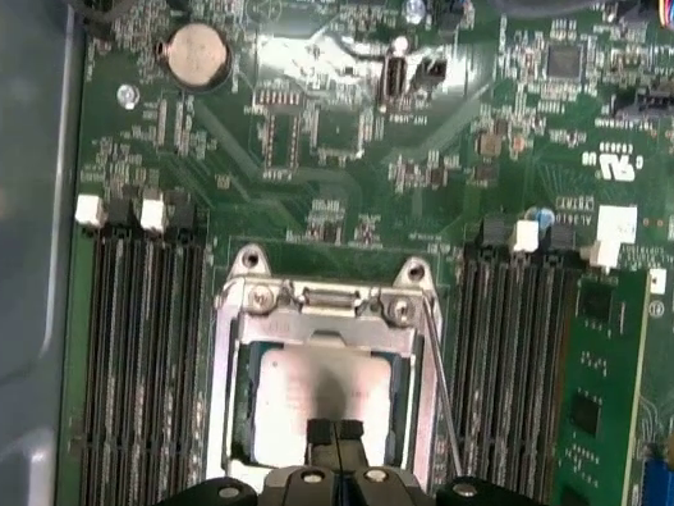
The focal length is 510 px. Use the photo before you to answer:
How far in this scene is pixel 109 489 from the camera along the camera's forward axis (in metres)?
0.171

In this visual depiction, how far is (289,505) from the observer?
0.098 meters

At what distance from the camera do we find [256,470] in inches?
6.55

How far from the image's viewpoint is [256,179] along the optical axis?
17.0 centimetres

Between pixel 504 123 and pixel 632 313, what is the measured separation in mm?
71

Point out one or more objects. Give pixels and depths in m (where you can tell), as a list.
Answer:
- cpu cover (235, 368): 0.167 m
- thin wire locking lever (441, 374)

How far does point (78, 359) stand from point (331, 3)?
149 mm

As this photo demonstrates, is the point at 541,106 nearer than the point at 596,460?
No

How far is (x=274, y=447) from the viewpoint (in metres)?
0.166

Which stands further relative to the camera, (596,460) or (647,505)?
(647,505)

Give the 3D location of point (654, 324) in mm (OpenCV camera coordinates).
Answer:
(107, 24, 177)

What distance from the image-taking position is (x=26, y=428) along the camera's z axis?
0.507 feet

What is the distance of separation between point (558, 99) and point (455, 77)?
35mm

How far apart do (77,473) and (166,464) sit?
32 mm

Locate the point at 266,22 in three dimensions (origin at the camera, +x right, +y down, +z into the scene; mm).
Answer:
(-24, -78, 169)

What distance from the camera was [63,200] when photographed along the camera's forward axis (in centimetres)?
16.3

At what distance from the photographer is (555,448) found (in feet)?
0.558
